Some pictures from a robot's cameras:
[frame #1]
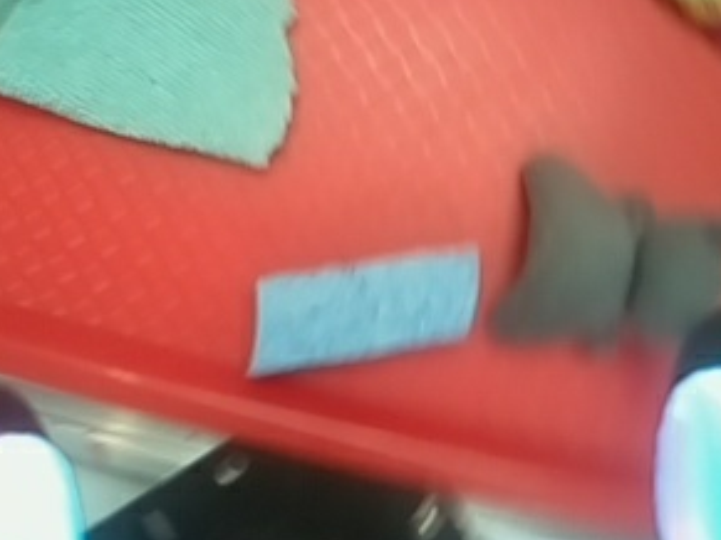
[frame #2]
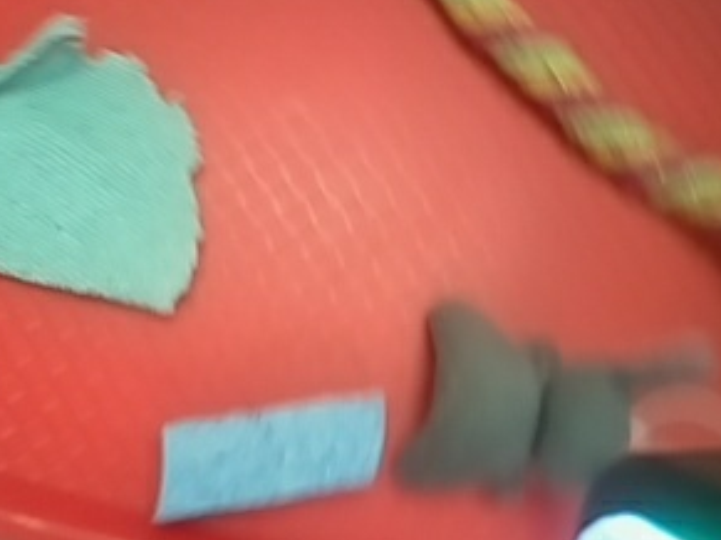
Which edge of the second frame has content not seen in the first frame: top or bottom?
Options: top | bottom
top
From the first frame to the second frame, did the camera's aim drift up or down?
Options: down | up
up
